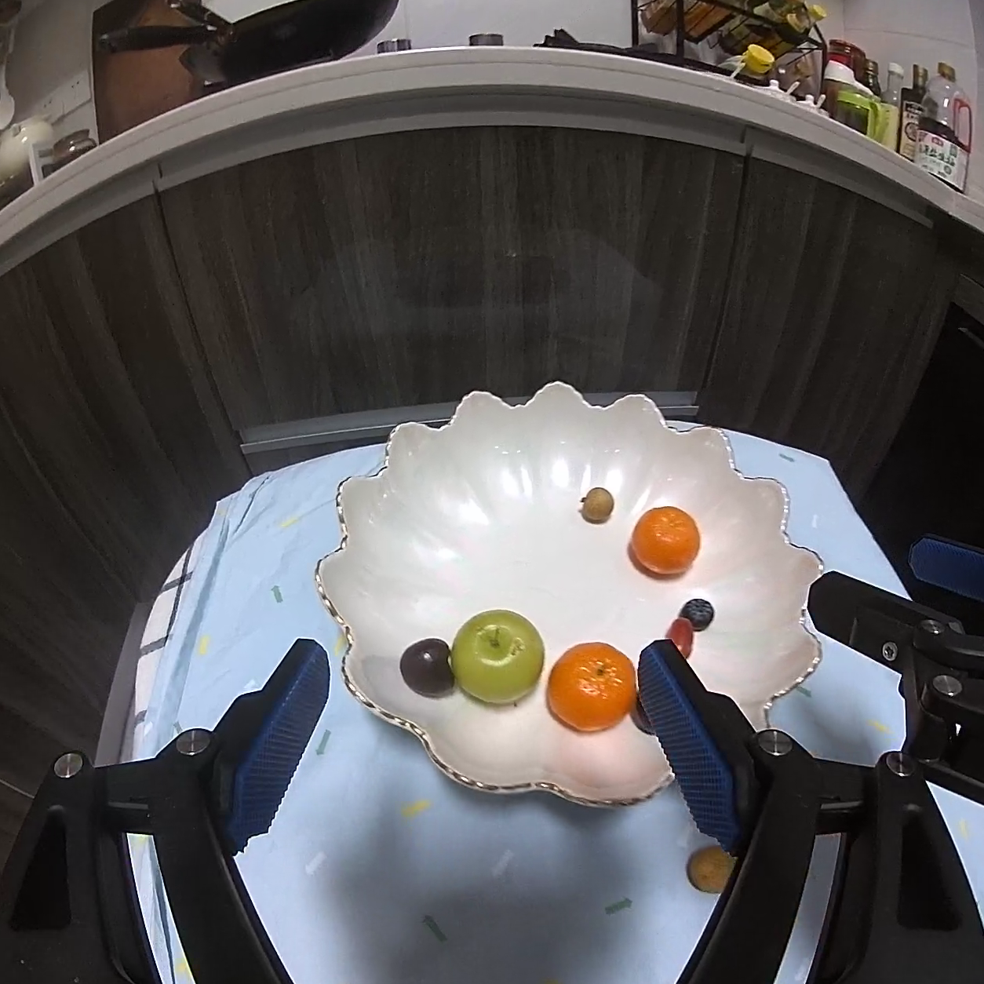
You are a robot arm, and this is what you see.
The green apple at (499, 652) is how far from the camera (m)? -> ~0.231 metres
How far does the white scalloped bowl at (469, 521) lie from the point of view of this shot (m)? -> ~0.336 metres
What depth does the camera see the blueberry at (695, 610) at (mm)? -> ~274 millimetres
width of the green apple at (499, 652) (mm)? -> ~46 millimetres
